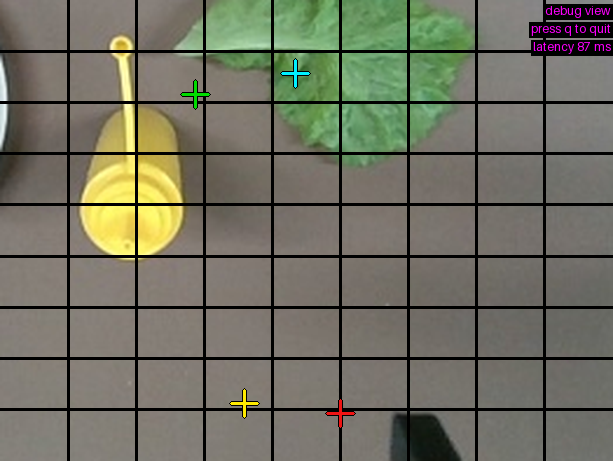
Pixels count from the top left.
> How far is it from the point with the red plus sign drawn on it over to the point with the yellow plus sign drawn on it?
0.063 metres
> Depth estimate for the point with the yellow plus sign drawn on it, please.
0.614 metres
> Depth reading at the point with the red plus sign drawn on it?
0.623 metres
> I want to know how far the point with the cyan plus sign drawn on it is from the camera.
0.541 metres
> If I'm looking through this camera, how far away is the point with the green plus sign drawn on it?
0.545 metres
